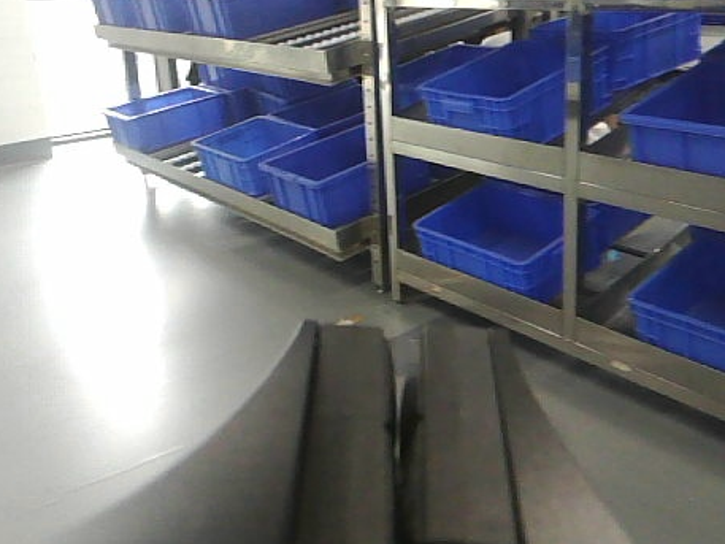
How far off is the point at <92, 218> from whoever took this picture? (Unit: meters) Use a full sentence. -> Looking through the camera, the point at <92, 218> is about 3.22 m away.
Say which is nearer to the lens: the point at <532, 103> or the point at <324, 159>. Use a full sentence. -> Of the two, the point at <532, 103> and the point at <324, 159>, the one nearest the camera is the point at <532, 103>.
Estimate the distance from the camera to the point at <505, 216>. (Unit: meters) Tell me briefly. -> The point at <505, 216> is at a depth of 2.23 m.
Looking at this photo, what's the depth of the point at <121, 292>? (Unit: meters) Use a full sentence. -> Seen from the camera, the point at <121, 292> lies at a depth of 2.51 m.
Depth estimate for the point at <464, 203>, please. (Unit: meters) Use a full sentence. -> From where the picture was taken, the point at <464, 203> is about 2.19 m away.
distance the point at <324, 159> and the point at <505, 216>
(Unit: meters) Use a full sentence. -> The real-world distance between the point at <324, 159> and the point at <505, 216> is approximately 0.67 m.
